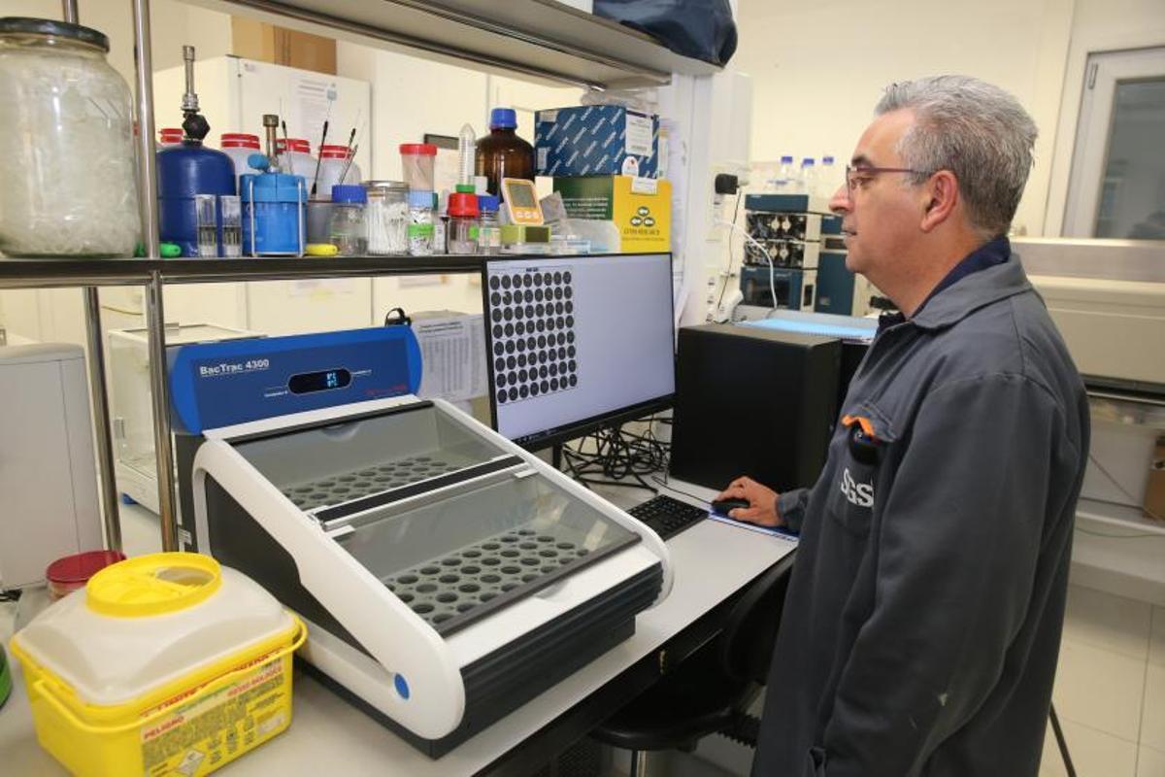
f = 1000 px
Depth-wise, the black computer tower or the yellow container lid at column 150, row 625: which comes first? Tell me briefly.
Looks like the yellow container lid.
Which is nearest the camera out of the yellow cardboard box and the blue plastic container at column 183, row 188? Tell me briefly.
Going with the blue plastic container.
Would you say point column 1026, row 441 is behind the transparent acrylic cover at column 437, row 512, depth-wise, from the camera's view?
no
